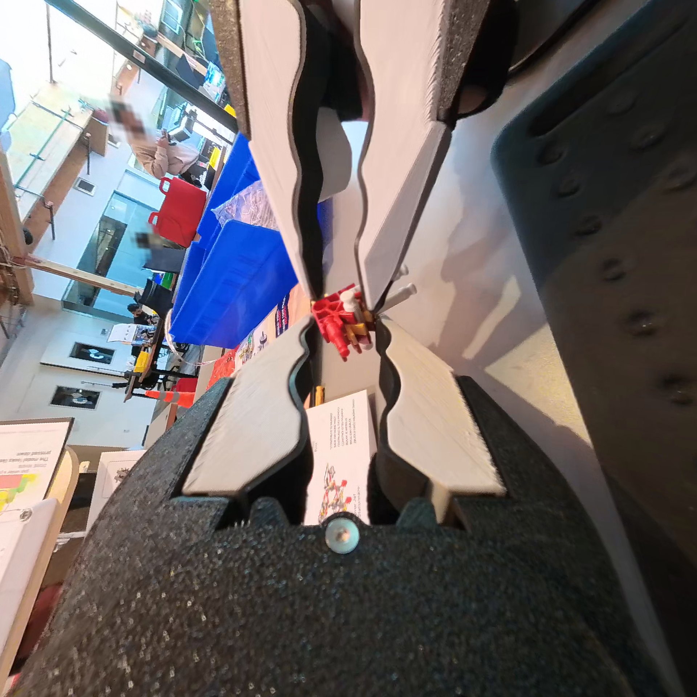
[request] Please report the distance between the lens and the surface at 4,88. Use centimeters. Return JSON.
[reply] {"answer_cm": 290.2}
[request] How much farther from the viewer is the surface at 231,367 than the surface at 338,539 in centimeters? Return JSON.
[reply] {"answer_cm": 42.3}
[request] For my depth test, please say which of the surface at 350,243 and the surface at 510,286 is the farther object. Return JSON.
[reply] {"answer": "surface at 350,243"}
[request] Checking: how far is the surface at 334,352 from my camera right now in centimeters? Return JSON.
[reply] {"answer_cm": 25.5}
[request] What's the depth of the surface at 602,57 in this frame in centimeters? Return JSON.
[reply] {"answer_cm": 12.3}
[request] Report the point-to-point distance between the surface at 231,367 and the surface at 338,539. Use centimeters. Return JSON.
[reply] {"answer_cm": 46.3}
